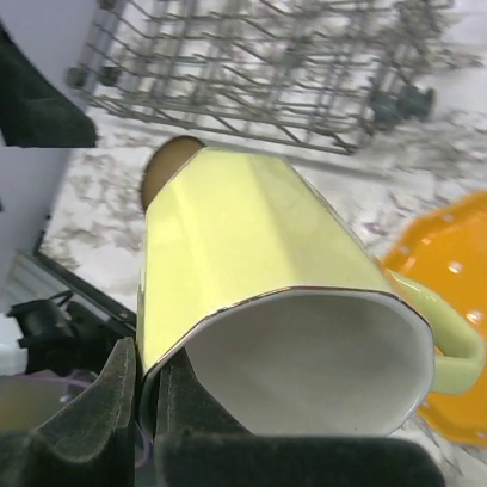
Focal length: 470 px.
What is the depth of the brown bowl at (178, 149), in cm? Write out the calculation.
Actual size: about 9.5 cm
Edge pixels: (140, 193), (191, 136)
Size in pixels = sqrt((191 - 140)^2 + (193 - 136)^2) = 76 px
Distance from the camera = focal length * actual size / size in pixels = 470 * 9.5 / 76 = 58.8 cm
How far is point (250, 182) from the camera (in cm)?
14.8
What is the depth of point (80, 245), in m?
0.751
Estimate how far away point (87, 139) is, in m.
0.282
